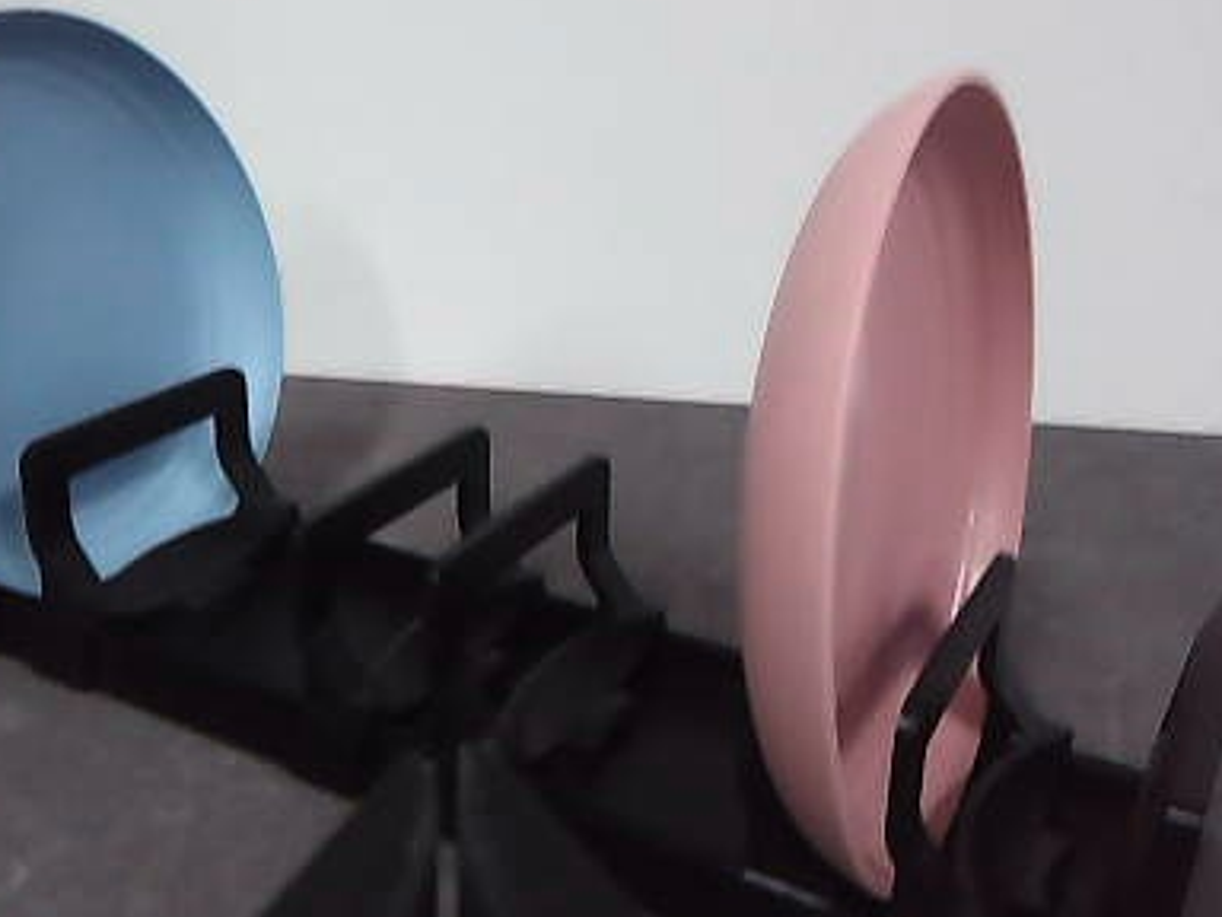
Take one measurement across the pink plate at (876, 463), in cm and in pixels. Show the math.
True size: about 17.1 cm
Edges: (840, 863), (931, 85)
Size in the image = sqrt((931 - 840)^2 + (863 - 85)^2) = 783 px
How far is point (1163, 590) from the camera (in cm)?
55.0
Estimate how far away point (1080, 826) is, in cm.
39.5
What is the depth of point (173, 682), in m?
0.442
